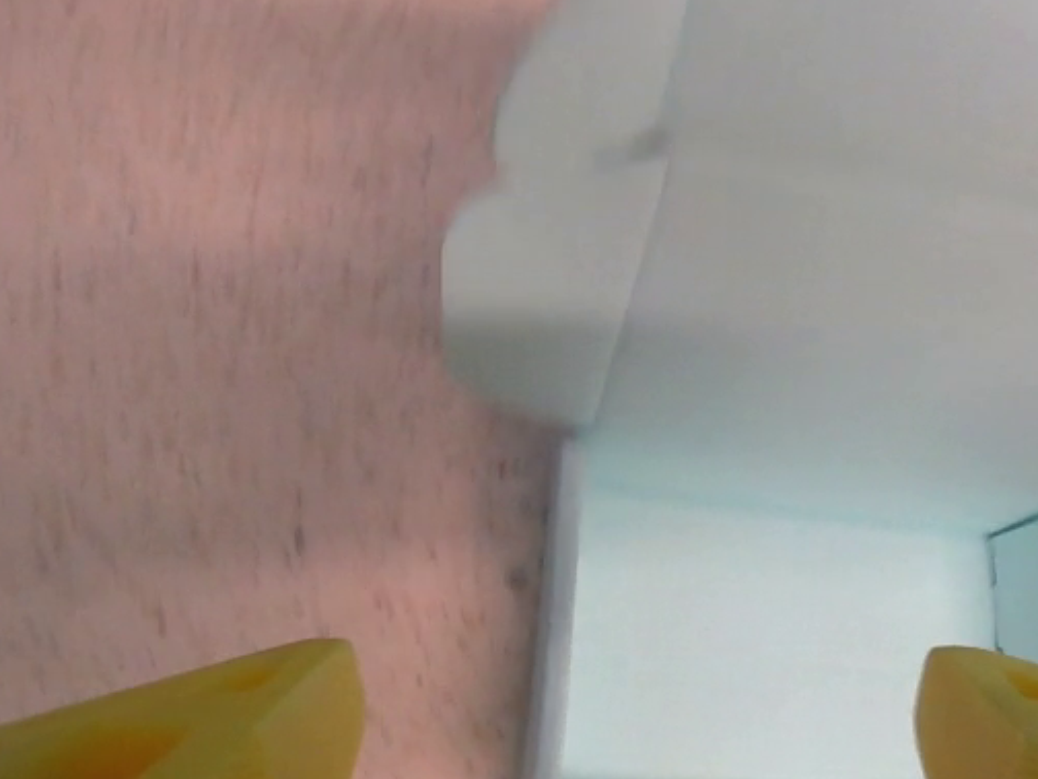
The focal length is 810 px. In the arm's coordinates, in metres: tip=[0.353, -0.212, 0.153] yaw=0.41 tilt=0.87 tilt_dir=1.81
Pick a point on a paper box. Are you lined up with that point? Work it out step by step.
Paper box: pixel (878, 238)
Spot straight below the gripper: (547, 696)
Offset right in the picture ≈ 0.046 m
Offset up in the picture ≈ 0.075 m
Picture right, in the arm's axes = (cos(yaw), sin(yaw)) = (cos(0.41), sin(0.41)) = (0.917, 0.399)
Picture up, in the arm's axes = (-sin(yaw), cos(yaw)) = (-0.399, 0.917)
Move = offset right × picture right + offset up × picture up = 0.046 × (0.917, 0.399) + 0.075 × (-0.399, 0.917) = (0.012, 0.087) m
Goal = tip + move = (0.353, -0.212) + (0.012, 0.087) = (0.365, -0.125) m
Distance to move = √(0.012² + 0.087²) = 0.088 m
Lined up (within 0.02 m)? 0.088 ≥ 0.02, so no
